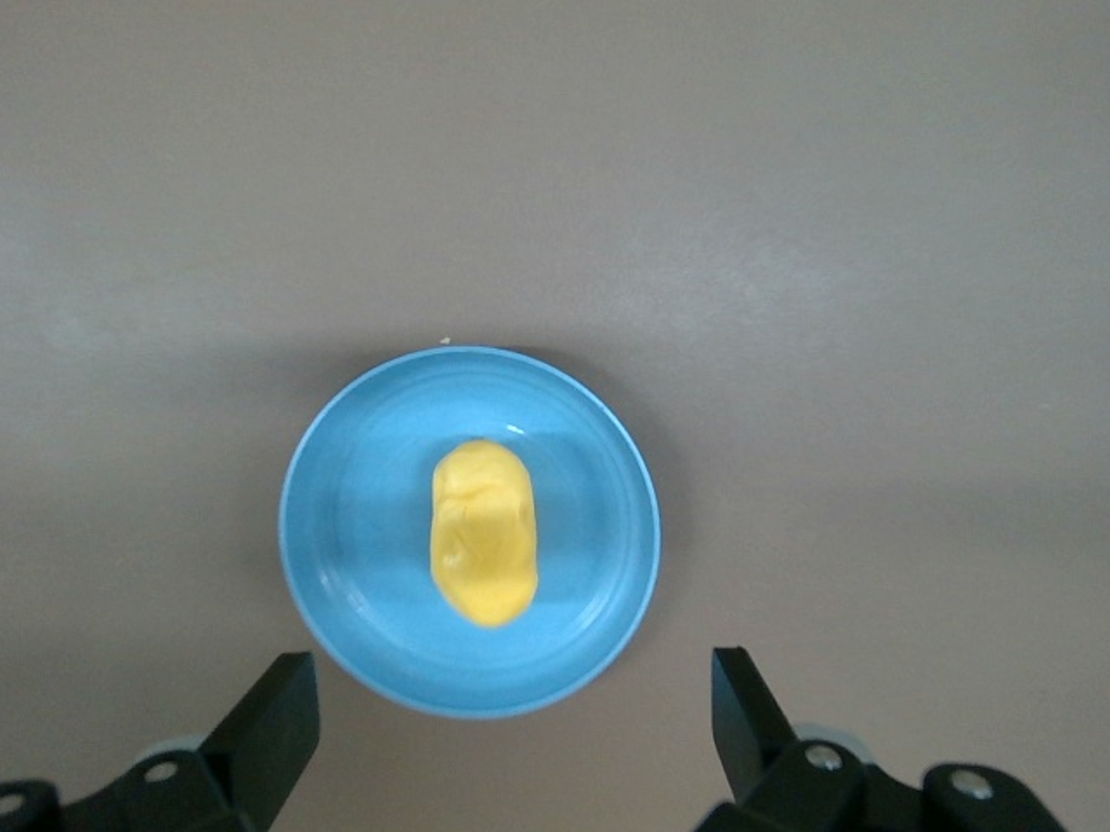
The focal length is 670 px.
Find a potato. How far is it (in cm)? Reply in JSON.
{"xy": [484, 529], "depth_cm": 30.7}
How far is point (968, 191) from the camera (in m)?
0.33
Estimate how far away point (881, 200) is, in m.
0.33
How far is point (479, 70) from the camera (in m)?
0.33
